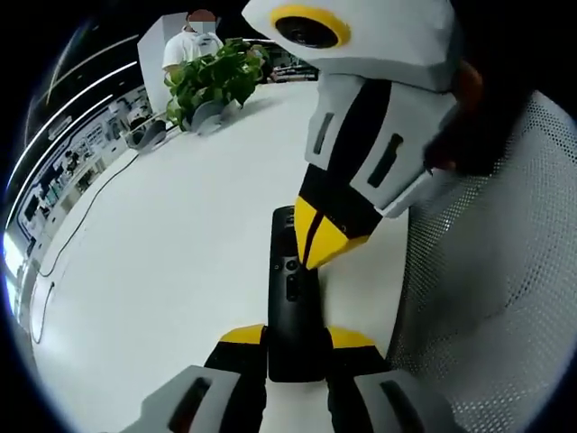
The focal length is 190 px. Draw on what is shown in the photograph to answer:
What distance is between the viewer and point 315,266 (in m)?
0.133

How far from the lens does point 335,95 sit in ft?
0.264

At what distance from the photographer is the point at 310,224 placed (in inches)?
4.66

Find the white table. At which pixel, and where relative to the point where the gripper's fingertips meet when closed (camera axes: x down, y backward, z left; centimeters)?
(162, 262), offset (-1.7, -4.5, 14.6)

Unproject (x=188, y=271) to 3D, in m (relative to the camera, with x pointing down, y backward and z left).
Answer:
(0.038, -0.161, 0.107)

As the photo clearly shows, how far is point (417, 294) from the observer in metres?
0.127

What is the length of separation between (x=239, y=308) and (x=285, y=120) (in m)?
0.430

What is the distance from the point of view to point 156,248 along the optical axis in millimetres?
182

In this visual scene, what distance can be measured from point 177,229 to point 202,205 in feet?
0.152

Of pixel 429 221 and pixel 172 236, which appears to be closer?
pixel 429 221

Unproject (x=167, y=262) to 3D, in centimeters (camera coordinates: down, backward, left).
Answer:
(3.3, -16.9, 14.2)

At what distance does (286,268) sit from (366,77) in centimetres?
13.5

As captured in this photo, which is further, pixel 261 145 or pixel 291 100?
pixel 291 100

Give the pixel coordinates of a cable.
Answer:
(81, 222)

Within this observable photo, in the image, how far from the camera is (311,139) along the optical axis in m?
0.103

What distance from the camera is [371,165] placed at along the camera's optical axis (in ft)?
0.255

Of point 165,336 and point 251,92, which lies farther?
point 251,92

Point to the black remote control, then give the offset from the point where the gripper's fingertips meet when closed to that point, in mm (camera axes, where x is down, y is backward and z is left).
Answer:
[294,302], offset (-1, -2, 0)

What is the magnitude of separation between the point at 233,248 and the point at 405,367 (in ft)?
0.592

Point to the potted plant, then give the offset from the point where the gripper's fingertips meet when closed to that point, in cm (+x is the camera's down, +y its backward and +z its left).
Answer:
(216, 77), offset (-49.6, -25.0, 23.1)

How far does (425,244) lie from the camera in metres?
0.147
